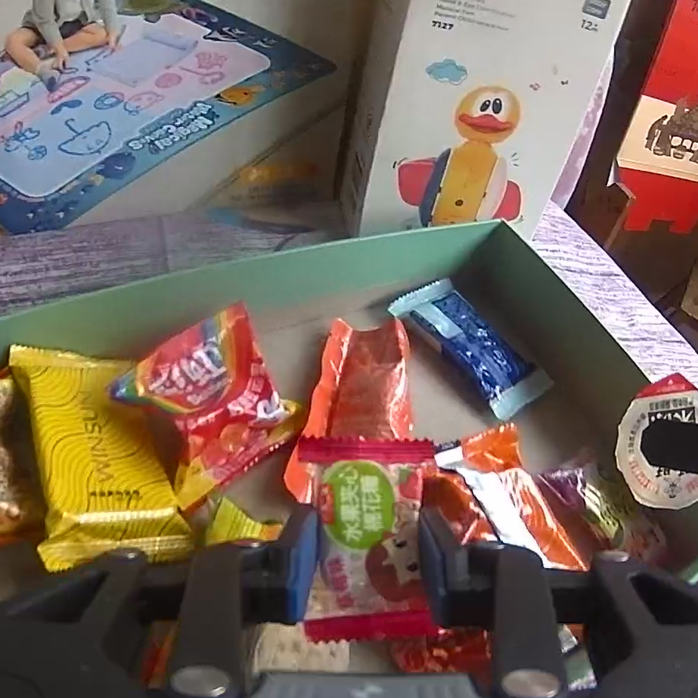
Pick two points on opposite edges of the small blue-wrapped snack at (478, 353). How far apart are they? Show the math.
Actual size ≈ 9.6 cm
Edges: (414, 291), (529, 402)
Size in pixels = √((529 - 414)² + (402 - 291)²) = 160 px
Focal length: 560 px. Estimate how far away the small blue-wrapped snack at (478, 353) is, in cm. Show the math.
Depth = focal length × actual size / size in pixels = 560 × 9.6 / 160 = 33.6 cm
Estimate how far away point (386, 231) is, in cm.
37.5
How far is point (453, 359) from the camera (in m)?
0.32
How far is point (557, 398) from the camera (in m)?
0.32
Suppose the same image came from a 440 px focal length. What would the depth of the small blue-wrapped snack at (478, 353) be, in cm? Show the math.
Depth = focal length × actual size / size in pixels = 440 × 9.6 / 160 = 26.4 cm
